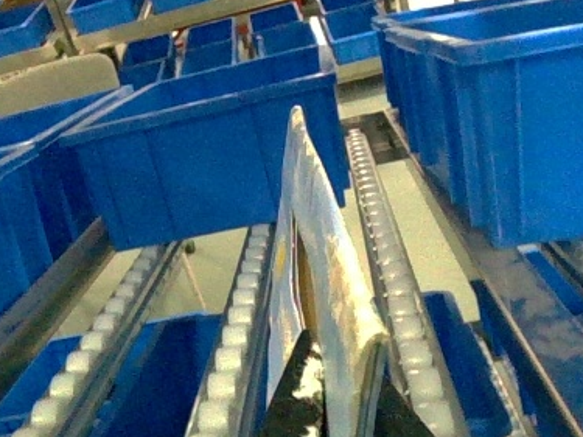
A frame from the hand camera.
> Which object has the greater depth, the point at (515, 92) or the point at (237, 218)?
That would be the point at (237, 218).
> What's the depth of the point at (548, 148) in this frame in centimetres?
About 48.5 cm.
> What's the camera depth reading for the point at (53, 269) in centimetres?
Somewhere near 71.9 cm.
